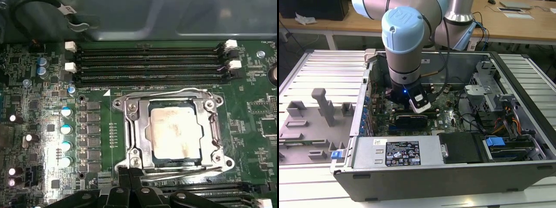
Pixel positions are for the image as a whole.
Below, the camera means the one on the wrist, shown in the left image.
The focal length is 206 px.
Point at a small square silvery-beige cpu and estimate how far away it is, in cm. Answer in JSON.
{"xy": [175, 133], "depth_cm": 17.3}
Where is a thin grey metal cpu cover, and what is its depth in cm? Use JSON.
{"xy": [144, 127], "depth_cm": 17.5}
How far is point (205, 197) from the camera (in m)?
0.168
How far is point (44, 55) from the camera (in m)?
0.194
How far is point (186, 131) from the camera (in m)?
0.174
